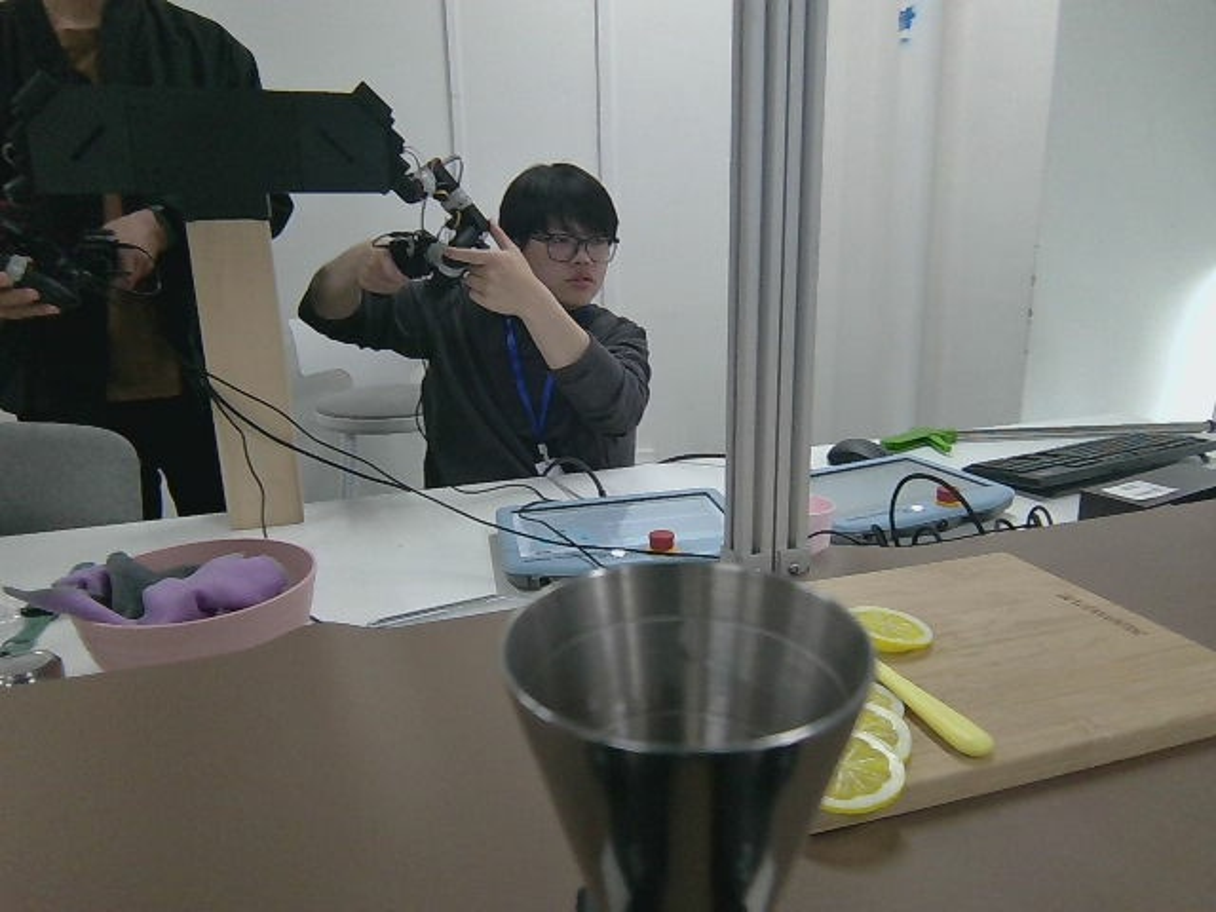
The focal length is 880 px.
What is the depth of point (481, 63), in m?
2.35
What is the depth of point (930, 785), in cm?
43.4
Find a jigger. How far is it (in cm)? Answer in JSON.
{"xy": [690, 694], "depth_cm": 13.9}
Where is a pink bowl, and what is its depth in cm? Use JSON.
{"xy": [116, 645], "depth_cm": 65.9}
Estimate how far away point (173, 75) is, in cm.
132.7
